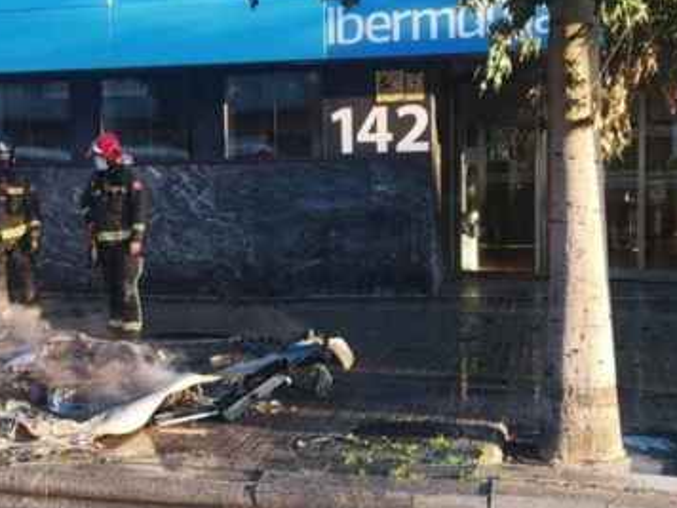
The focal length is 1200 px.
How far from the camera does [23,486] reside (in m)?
6.57

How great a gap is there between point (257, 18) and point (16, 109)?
3428mm

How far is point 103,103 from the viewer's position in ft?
46.6

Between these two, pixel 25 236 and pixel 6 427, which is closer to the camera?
pixel 6 427

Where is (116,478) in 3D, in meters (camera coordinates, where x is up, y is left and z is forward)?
(-1.24, 1.22, 6.53)

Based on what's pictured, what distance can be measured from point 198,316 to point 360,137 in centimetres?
280

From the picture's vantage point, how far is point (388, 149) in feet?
44.4

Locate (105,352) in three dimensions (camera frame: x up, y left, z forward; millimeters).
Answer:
(-718, 1691, 8606)

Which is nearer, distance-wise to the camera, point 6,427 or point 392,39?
point 6,427

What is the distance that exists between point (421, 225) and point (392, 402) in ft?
17.5

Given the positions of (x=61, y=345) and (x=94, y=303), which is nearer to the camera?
(x=61, y=345)

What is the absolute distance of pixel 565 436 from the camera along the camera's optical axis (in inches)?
260

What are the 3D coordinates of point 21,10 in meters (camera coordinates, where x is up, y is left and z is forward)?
(2.80, 3.64, 13.58)

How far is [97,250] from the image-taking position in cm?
1097

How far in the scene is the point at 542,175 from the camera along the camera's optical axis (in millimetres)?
15417

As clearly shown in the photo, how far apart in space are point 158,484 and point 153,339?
3.93 meters

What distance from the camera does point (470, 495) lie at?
6.17 metres

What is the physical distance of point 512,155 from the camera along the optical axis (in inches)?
610

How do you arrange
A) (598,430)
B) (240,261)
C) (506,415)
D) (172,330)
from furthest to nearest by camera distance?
(240,261)
(172,330)
(506,415)
(598,430)

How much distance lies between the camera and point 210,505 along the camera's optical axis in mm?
6350

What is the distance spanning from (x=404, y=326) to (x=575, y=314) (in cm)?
530

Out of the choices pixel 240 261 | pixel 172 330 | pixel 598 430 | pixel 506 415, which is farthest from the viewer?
pixel 240 261

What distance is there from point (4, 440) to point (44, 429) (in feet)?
0.81
